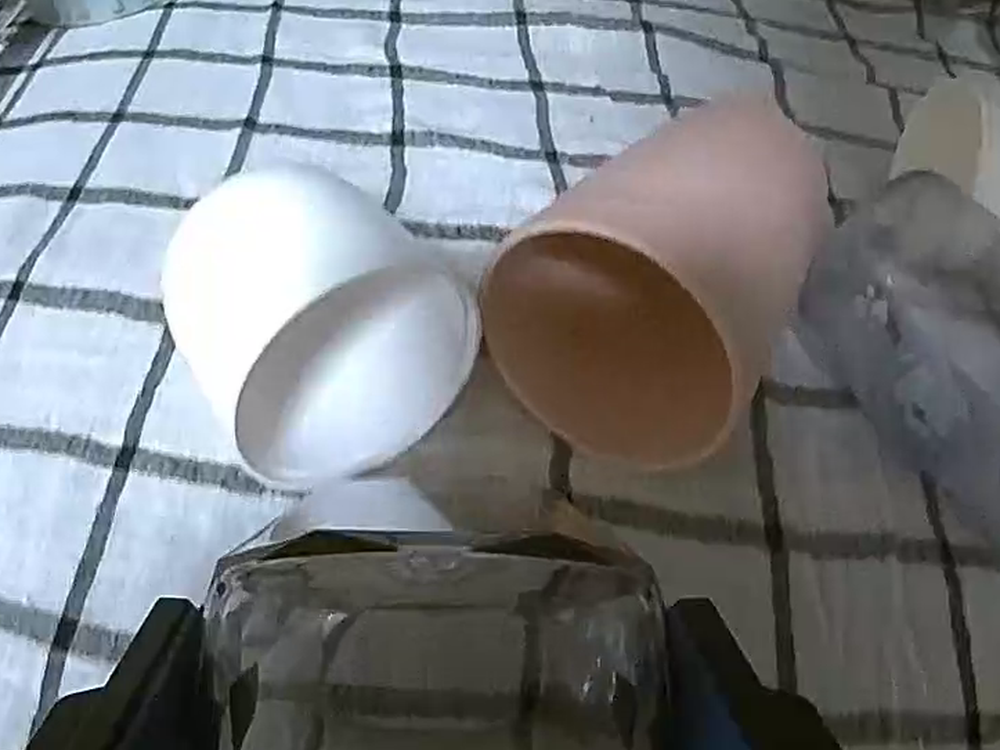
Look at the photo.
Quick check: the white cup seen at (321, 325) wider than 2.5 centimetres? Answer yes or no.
yes
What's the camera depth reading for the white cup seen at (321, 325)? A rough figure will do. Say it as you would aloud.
eighteen centimetres
